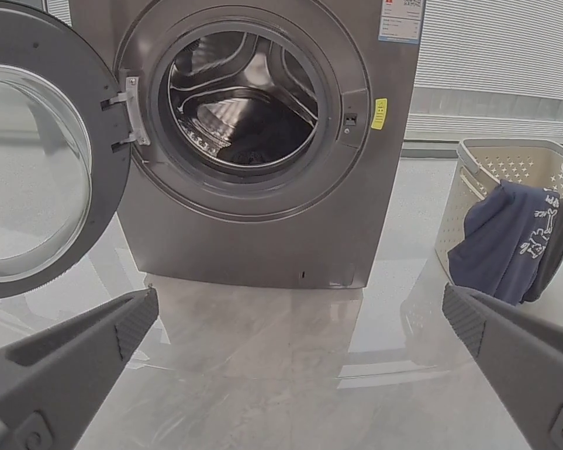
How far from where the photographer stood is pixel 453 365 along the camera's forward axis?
0.62m

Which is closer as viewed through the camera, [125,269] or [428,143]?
[125,269]

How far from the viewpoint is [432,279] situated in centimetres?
80.7

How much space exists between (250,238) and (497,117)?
139.6 cm

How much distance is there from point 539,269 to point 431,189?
23.08 inches

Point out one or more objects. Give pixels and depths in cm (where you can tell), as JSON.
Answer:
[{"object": "drum", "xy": [242, 102]}, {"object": "beige laundry basket", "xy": [553, 166], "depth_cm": 69.3}, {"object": "navy printed garment", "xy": [501, 241], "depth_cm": 53.9}]

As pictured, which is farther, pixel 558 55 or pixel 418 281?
pixel 558 55

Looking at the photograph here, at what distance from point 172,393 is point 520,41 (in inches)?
70.31

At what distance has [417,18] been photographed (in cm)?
35.4

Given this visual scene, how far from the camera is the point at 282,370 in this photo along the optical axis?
64.2 cm

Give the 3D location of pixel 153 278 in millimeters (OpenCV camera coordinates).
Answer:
(-341, 154, 807)

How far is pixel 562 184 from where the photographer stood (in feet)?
2.22

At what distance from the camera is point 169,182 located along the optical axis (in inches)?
23.25

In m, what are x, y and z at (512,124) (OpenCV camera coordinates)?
(1.206, -0.455, 1.270)

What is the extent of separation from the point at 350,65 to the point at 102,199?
0.48m

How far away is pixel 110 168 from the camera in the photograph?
482 mm

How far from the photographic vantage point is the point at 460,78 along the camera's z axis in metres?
1.12

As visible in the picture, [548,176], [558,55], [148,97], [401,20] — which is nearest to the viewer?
[401,20]
